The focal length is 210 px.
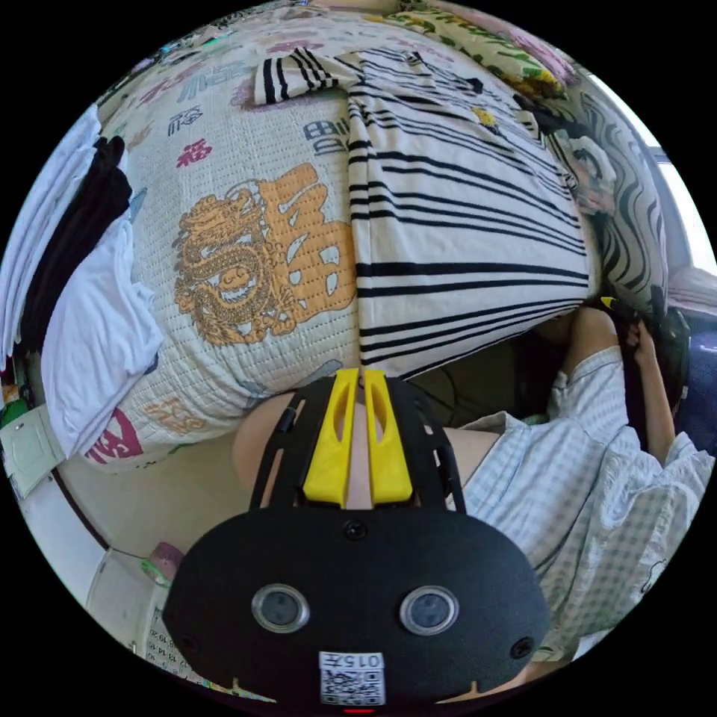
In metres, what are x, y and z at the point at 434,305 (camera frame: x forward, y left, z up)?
(0.228, -0.082, 0.068)

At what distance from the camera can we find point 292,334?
0.192 m

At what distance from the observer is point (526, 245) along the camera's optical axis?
0.245 metres

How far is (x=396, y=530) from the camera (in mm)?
45

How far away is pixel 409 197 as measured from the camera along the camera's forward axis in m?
0.193

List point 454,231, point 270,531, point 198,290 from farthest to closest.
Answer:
point 454,231, point 198,290, point 270,531

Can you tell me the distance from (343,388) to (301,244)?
154mm

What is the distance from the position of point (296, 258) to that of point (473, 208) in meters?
0.248

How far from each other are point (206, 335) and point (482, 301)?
328 mm

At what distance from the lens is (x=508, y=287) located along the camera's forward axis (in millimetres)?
254

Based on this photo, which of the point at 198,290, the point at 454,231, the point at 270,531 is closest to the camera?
the point at 270,531

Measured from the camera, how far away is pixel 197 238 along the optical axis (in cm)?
14.5

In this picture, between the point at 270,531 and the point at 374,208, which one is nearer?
the point at 270,531

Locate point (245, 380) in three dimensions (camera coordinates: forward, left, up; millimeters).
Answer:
(193, 120, -16)

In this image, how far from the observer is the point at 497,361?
0.907 meters

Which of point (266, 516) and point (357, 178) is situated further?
point (357, 178)

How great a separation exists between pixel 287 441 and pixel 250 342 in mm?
138

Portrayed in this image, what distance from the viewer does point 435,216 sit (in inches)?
8.12

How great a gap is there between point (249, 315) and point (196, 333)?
58 millimetres

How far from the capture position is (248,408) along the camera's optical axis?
22.0cm

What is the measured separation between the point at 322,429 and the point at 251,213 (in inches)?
8.39

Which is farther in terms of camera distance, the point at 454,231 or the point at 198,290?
the point at 454,231

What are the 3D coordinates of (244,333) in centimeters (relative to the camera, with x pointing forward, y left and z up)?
(17.6, 11.1, 2.9)
